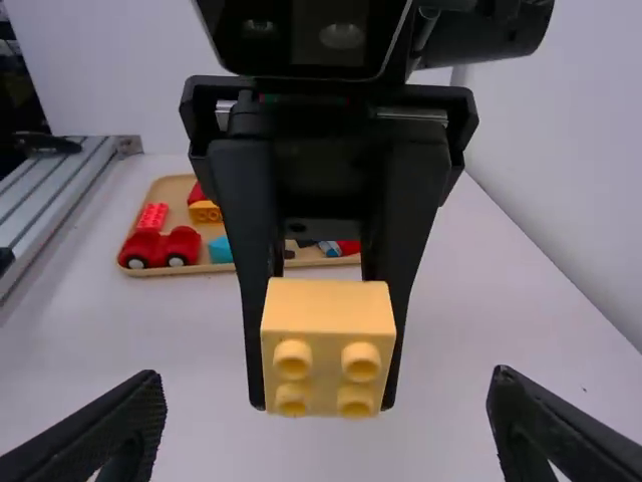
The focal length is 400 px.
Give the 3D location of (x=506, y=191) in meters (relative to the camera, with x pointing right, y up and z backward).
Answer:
(0.312, 0.092, -0.664)

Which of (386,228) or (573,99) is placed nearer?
(386,228)

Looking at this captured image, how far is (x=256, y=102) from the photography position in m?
0.129

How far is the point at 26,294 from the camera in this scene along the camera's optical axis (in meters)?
0.457

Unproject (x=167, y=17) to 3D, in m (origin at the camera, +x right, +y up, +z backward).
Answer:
(-0.267, 0.393, -0.671)

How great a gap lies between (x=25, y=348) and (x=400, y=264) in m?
0.437

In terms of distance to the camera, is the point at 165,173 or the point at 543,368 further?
the point at 165,173

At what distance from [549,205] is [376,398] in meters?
0.566

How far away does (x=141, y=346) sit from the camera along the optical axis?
1.310 ft

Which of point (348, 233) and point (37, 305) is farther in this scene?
point (37, 305)

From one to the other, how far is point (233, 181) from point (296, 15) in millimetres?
50

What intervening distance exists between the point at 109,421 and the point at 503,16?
0.624 ft

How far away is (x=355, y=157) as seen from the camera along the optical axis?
0.131m

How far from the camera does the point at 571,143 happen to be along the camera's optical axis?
512 mm

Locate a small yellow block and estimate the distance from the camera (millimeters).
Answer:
(328, 312), 97 millimeters

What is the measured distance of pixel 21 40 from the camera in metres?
0.702

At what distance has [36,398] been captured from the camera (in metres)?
0.350

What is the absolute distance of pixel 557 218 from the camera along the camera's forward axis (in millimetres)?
547
